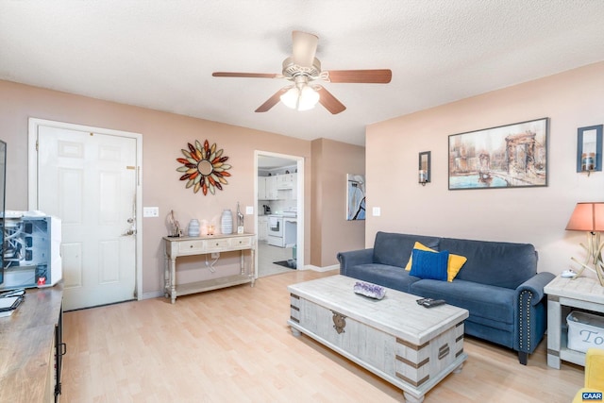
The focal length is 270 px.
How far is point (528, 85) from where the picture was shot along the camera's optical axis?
272 cm

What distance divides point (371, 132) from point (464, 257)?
2.19 metres

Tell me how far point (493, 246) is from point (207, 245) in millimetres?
3281

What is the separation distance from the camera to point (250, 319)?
2904mm

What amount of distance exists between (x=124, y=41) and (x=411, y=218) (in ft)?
11.7

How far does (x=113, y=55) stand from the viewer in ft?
7.47

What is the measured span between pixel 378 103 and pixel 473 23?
58.1 inches

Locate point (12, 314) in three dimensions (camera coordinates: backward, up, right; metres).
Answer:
(-1.41, -0.58, -1.49)

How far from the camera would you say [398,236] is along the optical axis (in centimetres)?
356

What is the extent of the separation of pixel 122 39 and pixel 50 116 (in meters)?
1.63

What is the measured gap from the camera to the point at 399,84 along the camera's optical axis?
280cm

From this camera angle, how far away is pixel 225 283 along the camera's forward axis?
3.79m

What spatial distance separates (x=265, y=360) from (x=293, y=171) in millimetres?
6148

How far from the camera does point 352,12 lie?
1.76m

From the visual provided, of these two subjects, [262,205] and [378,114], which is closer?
[378,114]

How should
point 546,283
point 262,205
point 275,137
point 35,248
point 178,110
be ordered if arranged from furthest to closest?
point 262,205
point 275,137
point 178,110
point 546,283
point 35,248

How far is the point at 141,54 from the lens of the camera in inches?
89.0

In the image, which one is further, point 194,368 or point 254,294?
point 254,294

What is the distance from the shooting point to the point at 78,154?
310 centimetres

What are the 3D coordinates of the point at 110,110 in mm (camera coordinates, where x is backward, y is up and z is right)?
(-3268, 1081, -2281)

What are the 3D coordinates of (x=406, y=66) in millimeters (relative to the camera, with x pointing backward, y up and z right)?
(-2443, 1204, 931)

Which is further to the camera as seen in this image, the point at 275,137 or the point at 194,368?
the point at 275,137

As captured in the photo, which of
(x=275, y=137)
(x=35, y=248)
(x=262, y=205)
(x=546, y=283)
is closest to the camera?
(x=35, y=248)
